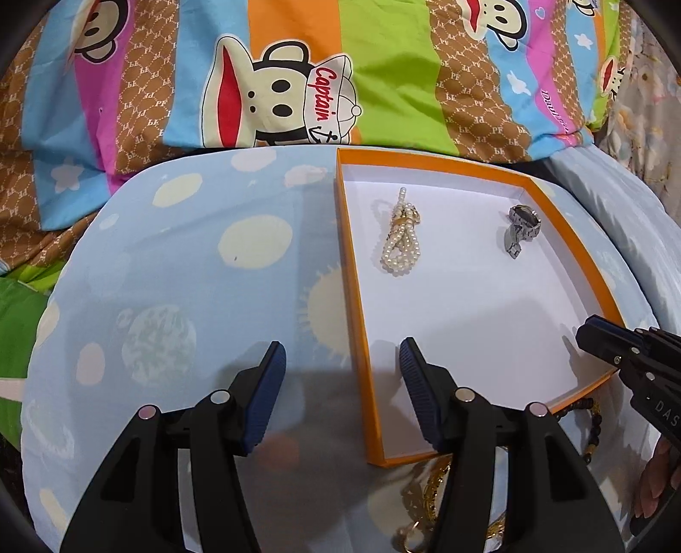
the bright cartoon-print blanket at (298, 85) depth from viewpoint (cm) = 27.5
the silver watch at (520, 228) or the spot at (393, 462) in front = spot at (393, 462)
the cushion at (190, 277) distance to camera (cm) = 14.5
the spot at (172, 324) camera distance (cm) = 12.5
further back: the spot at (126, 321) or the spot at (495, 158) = spot at (495, 158)
